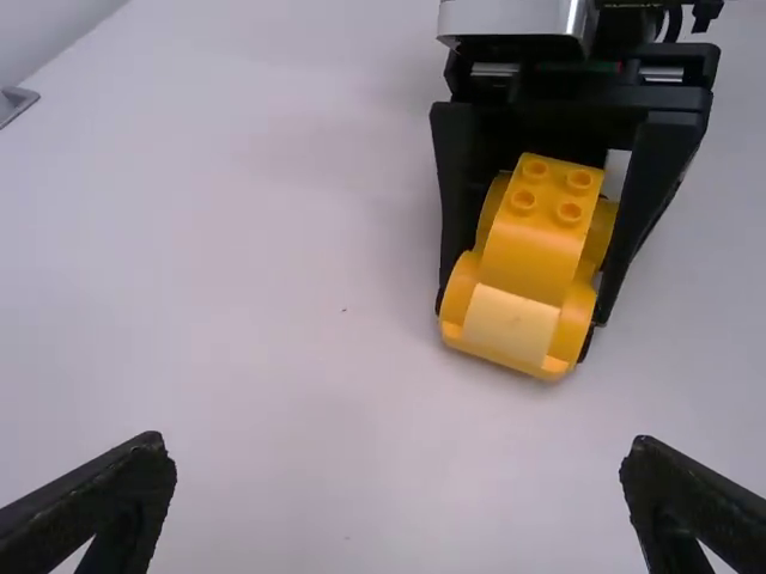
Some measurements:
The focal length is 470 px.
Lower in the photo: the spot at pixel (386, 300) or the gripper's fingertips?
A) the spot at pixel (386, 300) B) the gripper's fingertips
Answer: B
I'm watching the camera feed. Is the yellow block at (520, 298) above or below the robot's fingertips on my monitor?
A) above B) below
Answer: A
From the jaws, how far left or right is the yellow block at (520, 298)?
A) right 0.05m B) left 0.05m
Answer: A
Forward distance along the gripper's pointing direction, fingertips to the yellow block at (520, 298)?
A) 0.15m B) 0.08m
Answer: B
